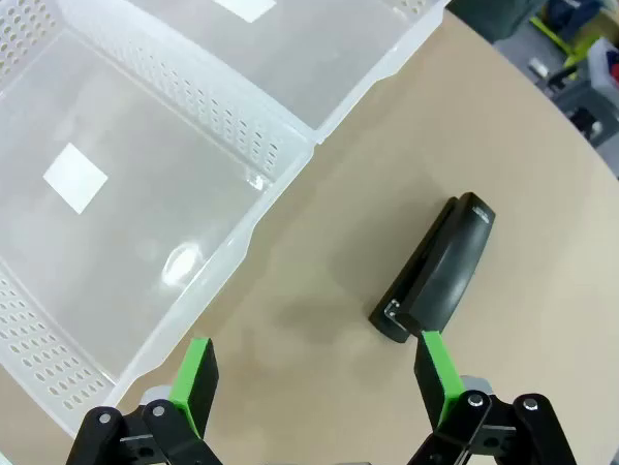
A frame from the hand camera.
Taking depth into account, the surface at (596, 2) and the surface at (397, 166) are 1.86 m apart.
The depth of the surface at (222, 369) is 0.24 m.
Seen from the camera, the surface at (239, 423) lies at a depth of 0.24 m.
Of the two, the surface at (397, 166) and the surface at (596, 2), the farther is the surface at (596, 2).
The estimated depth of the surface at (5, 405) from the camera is 0.21 m.
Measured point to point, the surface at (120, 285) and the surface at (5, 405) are 0.16 m apart.
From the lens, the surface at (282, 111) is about 0.20 m away.
